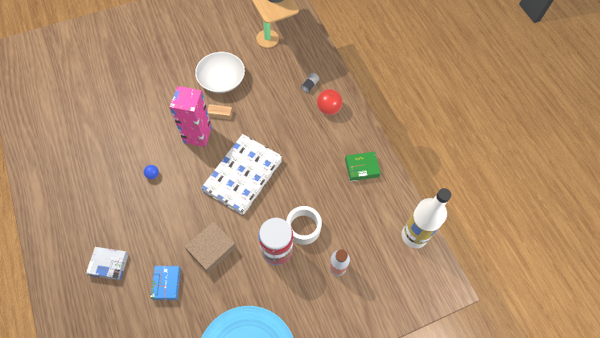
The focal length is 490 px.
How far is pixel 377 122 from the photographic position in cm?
156.8

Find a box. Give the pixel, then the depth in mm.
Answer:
(362, 166), 1467 mm

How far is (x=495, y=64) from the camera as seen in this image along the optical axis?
2431 mm

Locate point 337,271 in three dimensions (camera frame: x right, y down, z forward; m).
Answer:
(0.099, 0.272, 1.311)

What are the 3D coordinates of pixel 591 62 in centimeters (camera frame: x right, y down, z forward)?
(145.5, -53.2, 245.0)

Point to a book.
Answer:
[242, 174]

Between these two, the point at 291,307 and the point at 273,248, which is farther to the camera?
the point at 291,307

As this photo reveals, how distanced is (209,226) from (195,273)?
0.130 metres

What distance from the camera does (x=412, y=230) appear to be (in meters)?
1.307

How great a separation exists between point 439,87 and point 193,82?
126.8 cm

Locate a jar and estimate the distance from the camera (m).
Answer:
(276, 241), 1.236 m

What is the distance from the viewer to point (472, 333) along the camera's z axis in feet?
6.143

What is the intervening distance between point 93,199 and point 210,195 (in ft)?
1.101

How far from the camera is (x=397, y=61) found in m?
2.427

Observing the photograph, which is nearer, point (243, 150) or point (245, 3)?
point (243, 150)

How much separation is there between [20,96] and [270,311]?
3.464ft

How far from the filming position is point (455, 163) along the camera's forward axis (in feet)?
7.173

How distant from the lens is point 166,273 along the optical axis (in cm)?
131.7

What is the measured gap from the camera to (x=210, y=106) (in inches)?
61.08
